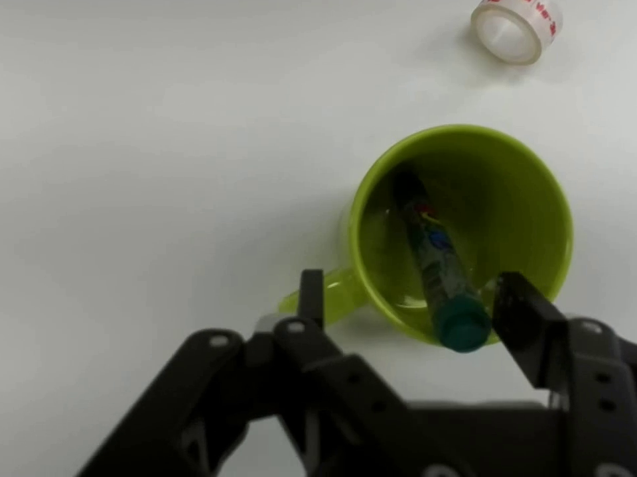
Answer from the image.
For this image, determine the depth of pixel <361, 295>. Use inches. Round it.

8 in.

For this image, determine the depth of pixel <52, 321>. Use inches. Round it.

10 in.

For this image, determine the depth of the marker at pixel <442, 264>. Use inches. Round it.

8 in.

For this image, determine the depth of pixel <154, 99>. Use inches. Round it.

11 in.

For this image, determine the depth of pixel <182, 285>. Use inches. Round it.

11 in.

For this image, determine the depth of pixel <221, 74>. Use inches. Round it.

11 in.

